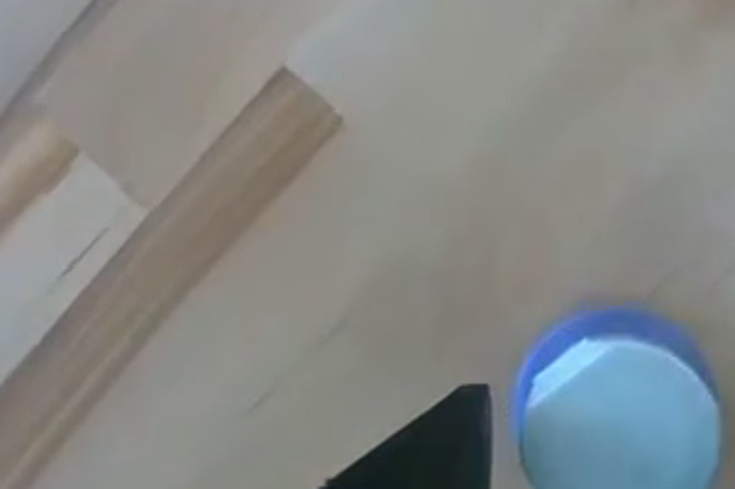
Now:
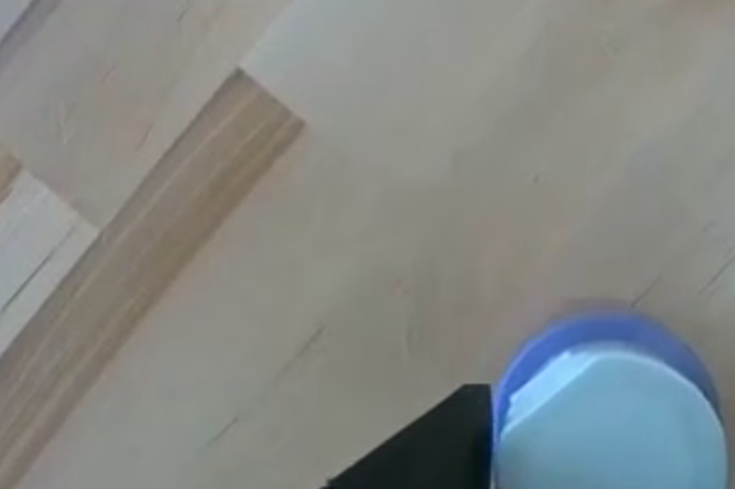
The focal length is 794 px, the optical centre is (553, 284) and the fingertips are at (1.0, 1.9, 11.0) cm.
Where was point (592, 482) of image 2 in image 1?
[605, 447]
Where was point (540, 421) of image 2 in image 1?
[562, 397]
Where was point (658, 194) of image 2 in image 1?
[671, 199]
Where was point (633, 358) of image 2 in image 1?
[643, 347]
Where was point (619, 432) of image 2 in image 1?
[628, 407]
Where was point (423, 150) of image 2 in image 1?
[453, 148]
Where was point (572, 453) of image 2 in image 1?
[588, 427]
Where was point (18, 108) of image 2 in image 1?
[78, 94]
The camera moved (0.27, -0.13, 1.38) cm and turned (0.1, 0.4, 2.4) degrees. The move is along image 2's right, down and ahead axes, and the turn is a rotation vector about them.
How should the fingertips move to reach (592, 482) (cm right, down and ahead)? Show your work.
Same point in image 1: (605, 447)
Lens distortion: small
With the camera's turn undone = (605, 447) rotated by (-0.1, -0.4, -2.4) degrees = (606, 446)
Shift in y = 446 - 482 = -36 px
Pixels from centre = 446 - 284 = 162 px
Depth = (focal length * move down - pixels from centre * move ahead) / shift = (794 * (-0.13) - 162 * 1.38) / (-36) = (-103.22 - 223.56) / (-36) = -326.78 / (-36) = 9.1 cm
Right of the camera = (x - centre x) * depth / focal length = (592 - 553) * 9.1 / 794 = 0.4 cm
Down from the camera = (y - centre y) * depth / focal length = (482 - 284) * 9.1 / 794 = 2.3 cm
Offset = (right, down, depth) - fingertips = (0.4, 2.3, 9.1) - (1.0, 1.9, 11.0) = (-0.6, 0.4, -1.9) cm
Would closing now pinch that exact spot? yes
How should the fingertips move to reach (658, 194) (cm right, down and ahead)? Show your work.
Same point in image 1: (671, 199)
Lens distortion: small
With the camera's turn undone = (671, 199) rotated by (-0.1, -0.4, -2.4) degrees = (662, 196)
Shift in x = 662 - 658 = 4 px, too small to triangulate
Depth by eye ≈ 18.8 cm
Right of the camera = (x - centre x) * depth / focal length = (658 - 553) * 18.8 / 794 = 2.5 cm
Down from the camera = (y - centre y) * depth / focal length = (194 - 284) * 18.8 / 794 = -2.1 cm
Offset = (right, down, depth) - fingertips = (2.5, -2.1, 18.8) - (1.0, 1.9, 11.0) = (1.5, -4.0, 7.8) cm
Would closing now pinch that exact spot? no
